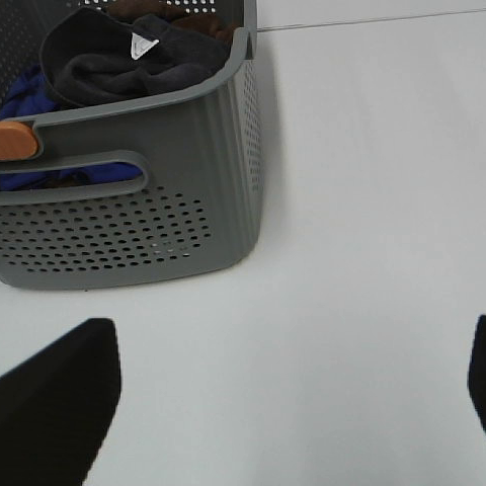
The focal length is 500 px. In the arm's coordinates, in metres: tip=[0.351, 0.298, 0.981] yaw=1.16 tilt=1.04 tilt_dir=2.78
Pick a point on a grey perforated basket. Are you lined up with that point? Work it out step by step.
Grey perforated basket: pixel (191, 217)
Going straight down, the gripper lands: below the image
Error right in the image ≈ -0.085 m
Error up in the image ≈ 0.185 m
Image right, in the arm's axes = (cos(yaw), sin(yaw)) = (cos(1.16), sin(1.16)) = (0.399, 0.917)
Image up, in the arm's axes = (-sin(yaw), cos(yaw)) = (-0.917, 0.399)
Move = error right × image right + error up × image up = -0.085 × (0.399, 0.917) + 0.185 × (-0.917, 0.399) = (-0.204, -0.004) m
Target = tip + move = (0.351, 0.298) + (-0.204, -0.004) = (0.147, 0.294) m
Length of the move = √((-0.204)² + (-0.004)²) = 0.204 m
Lined up (within 0.02 m)? 0.204 ≥ 0.02, so no
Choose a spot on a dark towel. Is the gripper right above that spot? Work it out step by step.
Dark towel: pixel (99, 73)
Going straight down, the gripper lands: below the image
Error right in the image ≈ -0.183 m
Error up in the image ≈ 0.335 m
Image right, in the arm's axes = (cos(yaw), sin(yaw)) = (cos(1.16), sin(1.16)) = (0.399, 0.917)
Image up, in the arm's axes = (-sin(yaw), cos(yaw)) = (-0.917, 0.399)
Move = error right × image right + error up × image up = -0.183 × (0.399, 0.917) + 0.335 × (-0.917, 0.399) = (-0.380, -0.034) m
Target = tip + move = (0.351, 0.298) + (-0.380, -0.034) = (-0.029, 0.264) m
Length of the move = √((-0.380)² + (-0.034)²) = 0.382 m
Lined up (within 0.02 m)? 0.382 ≥ 0.02, so no
